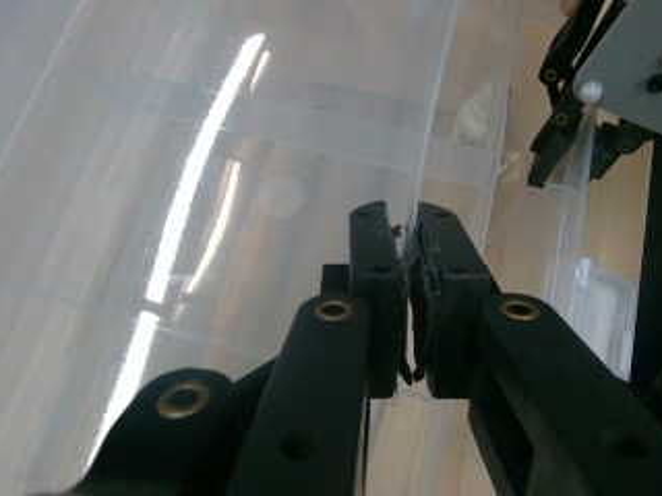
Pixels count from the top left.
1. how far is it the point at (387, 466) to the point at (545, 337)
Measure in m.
approximately 0.226 meters
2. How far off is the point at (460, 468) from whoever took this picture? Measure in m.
approximately 0.256 meters
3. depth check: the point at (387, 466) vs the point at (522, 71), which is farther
the point at (522, 71)
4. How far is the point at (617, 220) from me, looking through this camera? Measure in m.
approximately 0.285 meters
